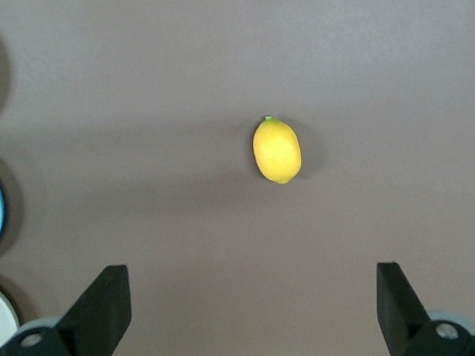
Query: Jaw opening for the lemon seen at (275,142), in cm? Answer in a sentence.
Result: The estimated width of the lemon seen at (275,142) is 6.3 centimetres.
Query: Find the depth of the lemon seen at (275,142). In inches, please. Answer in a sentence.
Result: From where the picture was taken, the lemon seen at (275,142) is about 21.9 inches away.
